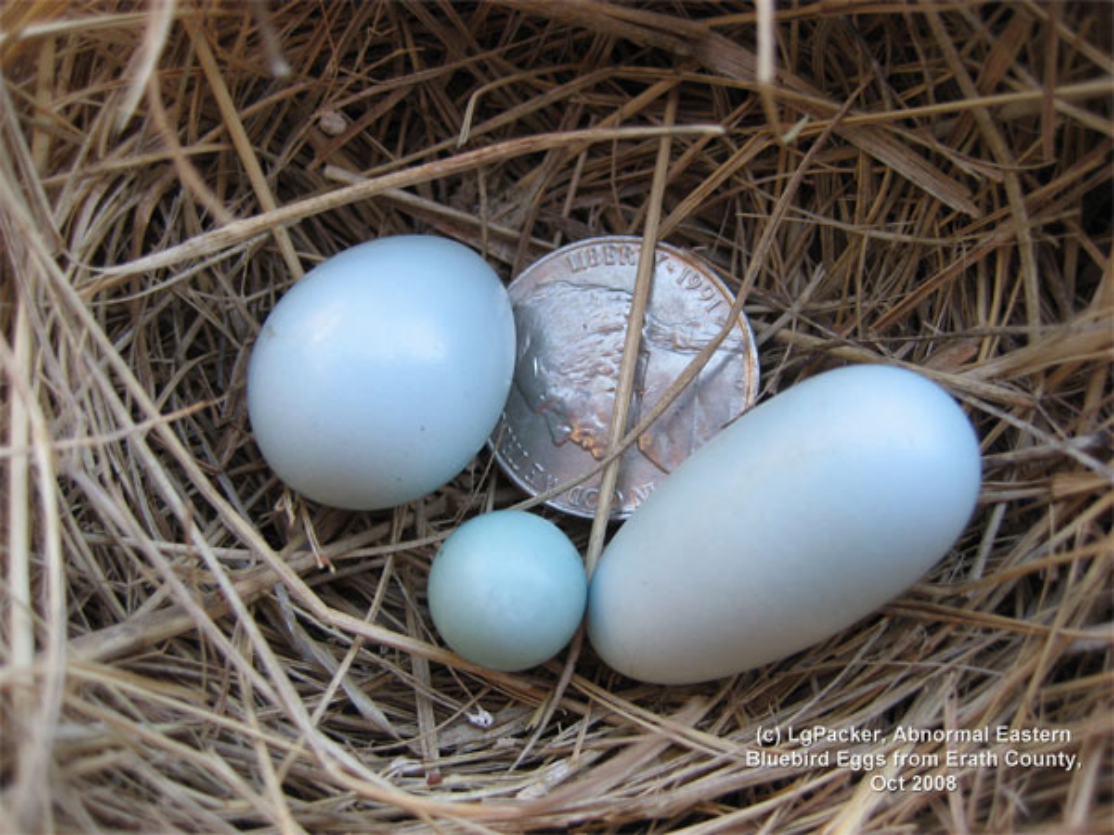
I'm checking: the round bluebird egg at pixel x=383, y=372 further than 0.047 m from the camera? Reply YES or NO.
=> YES.
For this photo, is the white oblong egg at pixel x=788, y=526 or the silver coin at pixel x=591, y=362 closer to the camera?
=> The white oblong egg.
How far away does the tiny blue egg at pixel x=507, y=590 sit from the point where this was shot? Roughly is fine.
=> Approx. 10 cm.
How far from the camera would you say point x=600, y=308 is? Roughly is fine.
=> Approx. 12 cm.
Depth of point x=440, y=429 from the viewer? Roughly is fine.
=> Approx. 10 cm.
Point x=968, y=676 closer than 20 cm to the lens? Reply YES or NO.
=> YES.
